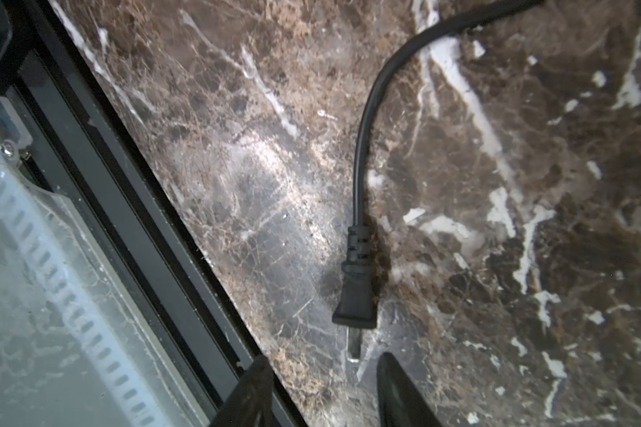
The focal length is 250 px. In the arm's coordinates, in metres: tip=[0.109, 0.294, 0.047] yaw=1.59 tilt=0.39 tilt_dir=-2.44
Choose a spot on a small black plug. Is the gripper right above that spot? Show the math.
Small black plug: at (355, 312)
Where the gripper would land: (337, 333)
Error right in the picture ≈ 0.008 m
Error up in the picture ≈ 0.011 m
Picture right, in the arm's axes = (cos(yaw), sin(yaw)) = (cos(1.59), sin(1.59)) = (-0.019, 1.000)
Picture up, in the arm's axes = (-sin(yaw), cos(yaw)) = (-1.000, -0.019)
Move = error right * picture right + error up * picture up = 0.008 * (-0.019, 1.000) + 0.011 * (-1.000, -0.019) = (-0.011, 0.008) m
Goal = tip + move = (0.109, 0.294) + (-0.011, 0.008) = (0.098, 0.302) m
Distance to move = sqrt((-0.011)^2 + 0.008^2) = 0.014 m
Lined up (within 0.02 m)? 0.014 < 0.02, so yes
